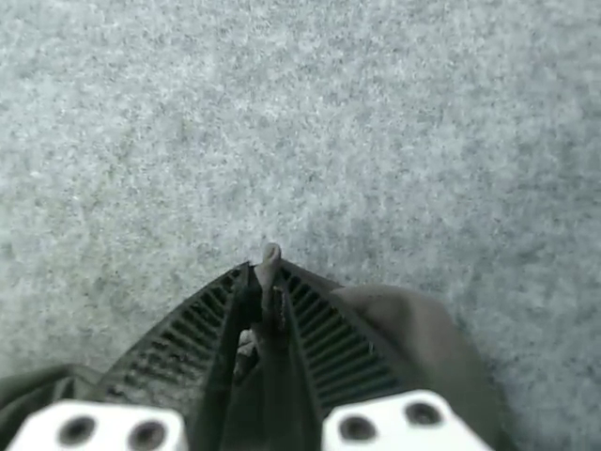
Distance from camera to the spot at (432, 416): does it exceed 18 cm? Return a boolean.
Answer:
false
Give the 3D distance separating the spot at (432, 416) and the spot at (209, 272). I need it in cm. Round it.
Answer:
Close to 9 cm.
does the spot at (193, 76) exceed 7 cm in distance from the camera
Return a boolean.
Answer:
true
the spot at (44, 207) vs the spot at (454, 138), which is further away
Answer:
The spot at (44, 207) is further.
Report the depth value at the spot at (109, 249). I need it in cm. Round it.
Answer:
The spot at (109, 249) sits about 15 cm away.
Give an estimate of the distance between the spot at (454, 138) and the spot at (109, 249). I need it in cm. Round it.
Answer:
It comes to 12 cm.
